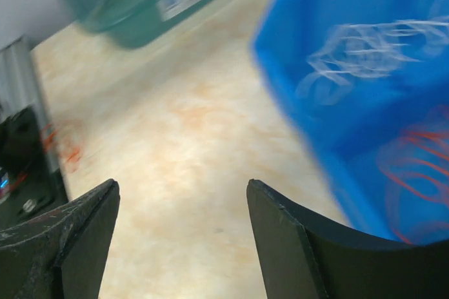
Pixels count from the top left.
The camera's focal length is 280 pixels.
[request] Should the gripper move to the right or to the left in order to pull away from the teal container at <133, 15>?
A. right
B. left
[reply] A
[request] As the image shows it, is the blue bin at <359, 50> left or right of the teal container at <133, 15>?
A. left
B. right
[reply] B
